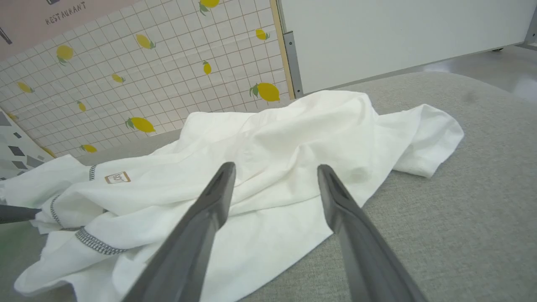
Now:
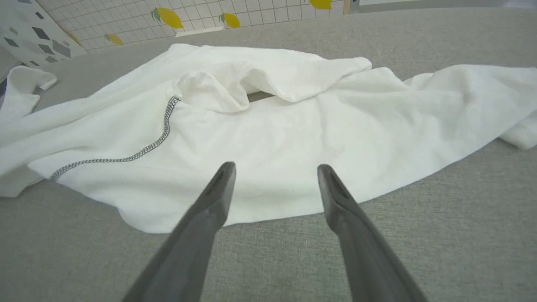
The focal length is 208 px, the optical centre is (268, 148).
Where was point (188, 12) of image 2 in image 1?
[159, 118]
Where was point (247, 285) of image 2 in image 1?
out of view
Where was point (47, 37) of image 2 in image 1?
[22, 154]
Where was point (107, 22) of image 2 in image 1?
[83, 135]
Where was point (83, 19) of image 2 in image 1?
[60, 134]
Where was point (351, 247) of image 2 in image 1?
on the gripper
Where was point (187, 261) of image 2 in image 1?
on the gripper
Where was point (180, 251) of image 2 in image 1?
on the gripper
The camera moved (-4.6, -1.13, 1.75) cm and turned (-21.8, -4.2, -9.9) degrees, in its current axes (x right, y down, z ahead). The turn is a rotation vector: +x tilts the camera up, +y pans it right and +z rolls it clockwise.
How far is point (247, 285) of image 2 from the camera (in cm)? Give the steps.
Match in image 1: out of view, so can't triangulate
Depth by eye ≈ 13.4 cm
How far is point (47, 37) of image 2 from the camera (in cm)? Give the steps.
Match in image 1: (22, 154)
Lens distortion: too large to triangulate
Depth by eye ≈ 97.6 cm
